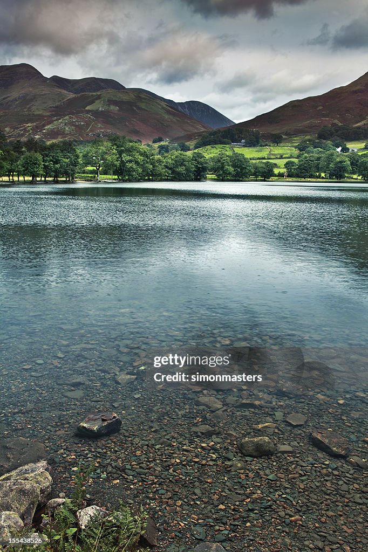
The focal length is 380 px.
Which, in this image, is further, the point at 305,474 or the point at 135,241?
the point at 135,241

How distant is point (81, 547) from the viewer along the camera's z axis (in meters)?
7.51

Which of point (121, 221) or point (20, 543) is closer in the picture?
point (20, 543)

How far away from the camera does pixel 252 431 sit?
1211cm

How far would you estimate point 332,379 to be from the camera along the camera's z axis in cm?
1549

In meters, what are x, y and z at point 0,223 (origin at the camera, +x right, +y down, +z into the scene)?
(-29.03, -8.34, 59.75)

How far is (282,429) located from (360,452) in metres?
2.31

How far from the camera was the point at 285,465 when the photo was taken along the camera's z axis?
1064 cm

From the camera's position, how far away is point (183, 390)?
1462 centimetres

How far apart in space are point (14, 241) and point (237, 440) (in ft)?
135

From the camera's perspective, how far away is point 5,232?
5147 cm

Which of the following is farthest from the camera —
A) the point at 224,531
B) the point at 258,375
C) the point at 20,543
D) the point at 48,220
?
the point at 48,220

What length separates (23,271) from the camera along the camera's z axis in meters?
31.6

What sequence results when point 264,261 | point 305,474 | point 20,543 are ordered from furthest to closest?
point 264,261
point 305,474
point 20,543

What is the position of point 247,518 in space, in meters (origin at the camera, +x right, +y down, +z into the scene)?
(1.50, 5.68, 8.84)

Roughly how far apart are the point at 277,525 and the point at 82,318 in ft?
51.5

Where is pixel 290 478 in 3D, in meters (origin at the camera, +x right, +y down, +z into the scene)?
(2.85, 5.46, 10.13)

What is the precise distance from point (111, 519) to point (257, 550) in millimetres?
3167

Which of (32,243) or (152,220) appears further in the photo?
(152,220)

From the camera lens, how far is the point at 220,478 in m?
10.1

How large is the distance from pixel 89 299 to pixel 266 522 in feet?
61.5

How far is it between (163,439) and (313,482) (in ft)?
14.4

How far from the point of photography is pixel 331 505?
924cm
